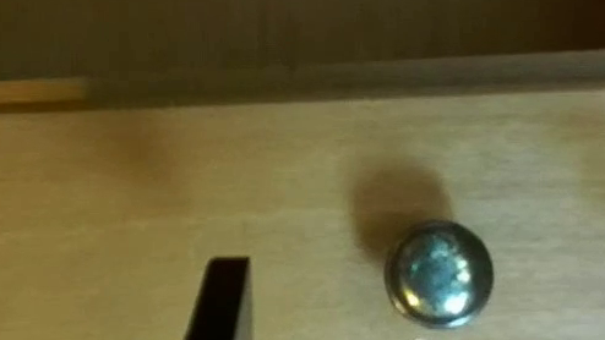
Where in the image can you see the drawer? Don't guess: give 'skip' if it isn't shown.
(129, 218)
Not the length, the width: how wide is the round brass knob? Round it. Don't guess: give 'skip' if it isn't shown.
0.02 m
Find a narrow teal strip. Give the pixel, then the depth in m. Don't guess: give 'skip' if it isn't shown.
skip
